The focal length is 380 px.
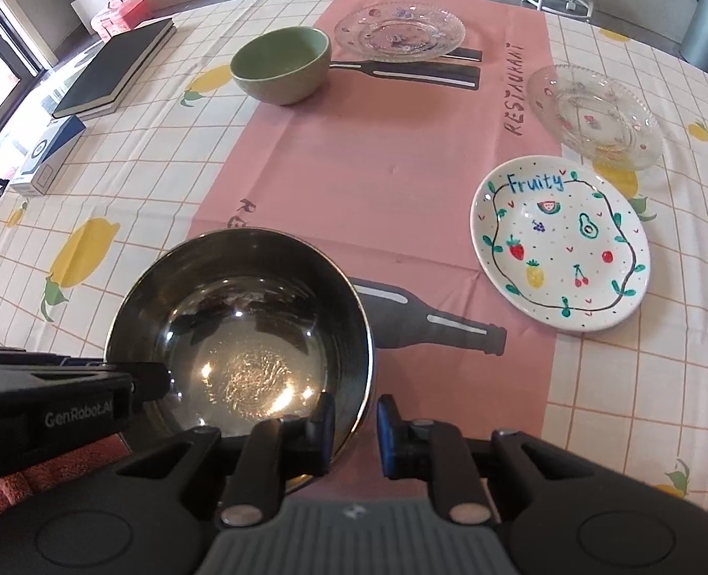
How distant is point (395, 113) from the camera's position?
33.0cm

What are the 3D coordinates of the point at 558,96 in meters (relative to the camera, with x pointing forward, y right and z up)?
(0.317, 0.204, 0.195)

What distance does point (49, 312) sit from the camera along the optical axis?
304mm

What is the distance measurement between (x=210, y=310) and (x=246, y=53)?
0.29 metres

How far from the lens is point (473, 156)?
0.30 m

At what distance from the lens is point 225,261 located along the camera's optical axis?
17.3 cm

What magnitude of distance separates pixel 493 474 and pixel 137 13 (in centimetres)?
223.2

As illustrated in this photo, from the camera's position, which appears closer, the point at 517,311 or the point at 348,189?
the point at 517,311

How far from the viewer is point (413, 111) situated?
0.33 metres

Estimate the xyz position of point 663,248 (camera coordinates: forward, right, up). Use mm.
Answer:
(248, 257, 37)

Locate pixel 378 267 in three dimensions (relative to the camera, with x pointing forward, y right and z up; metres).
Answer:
(0.272, 0.017, 0.014)

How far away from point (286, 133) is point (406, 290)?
7.49 inches

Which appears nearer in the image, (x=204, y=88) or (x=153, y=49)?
(x=204, y=88)

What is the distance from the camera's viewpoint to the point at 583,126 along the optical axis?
30.2 cm

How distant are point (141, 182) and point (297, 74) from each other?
0.19 meters

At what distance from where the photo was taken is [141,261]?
1.003 ft

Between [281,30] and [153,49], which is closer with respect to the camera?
[281,30]

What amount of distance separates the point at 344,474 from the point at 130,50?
2.095 feet

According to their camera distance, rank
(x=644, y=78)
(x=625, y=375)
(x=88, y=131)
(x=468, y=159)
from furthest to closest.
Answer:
(x=88, y=131)
(x=644, y=78)
(x=468, y=159)
(x=625, y=375)

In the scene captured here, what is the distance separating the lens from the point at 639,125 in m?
0.29

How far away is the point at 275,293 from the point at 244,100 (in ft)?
0.95

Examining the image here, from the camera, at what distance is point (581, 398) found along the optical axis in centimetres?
21.7

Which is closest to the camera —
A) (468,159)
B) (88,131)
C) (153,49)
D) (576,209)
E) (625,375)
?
(625,375)
